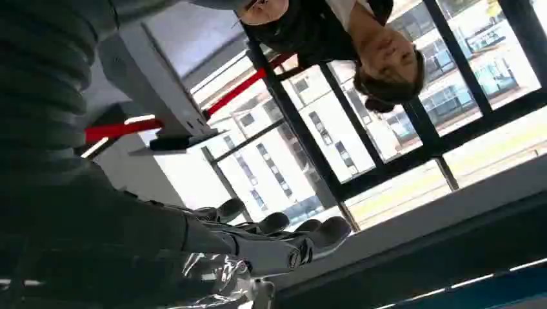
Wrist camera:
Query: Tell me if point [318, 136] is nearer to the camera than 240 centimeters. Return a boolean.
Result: False
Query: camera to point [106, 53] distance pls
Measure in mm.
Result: 1337 millimeters
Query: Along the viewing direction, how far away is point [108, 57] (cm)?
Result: 134.2 centimeters
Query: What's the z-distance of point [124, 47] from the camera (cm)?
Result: 128.9 centimeters
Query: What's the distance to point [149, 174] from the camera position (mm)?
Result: 3298 millimeters
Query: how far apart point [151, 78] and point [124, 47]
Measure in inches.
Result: 6.8 inches
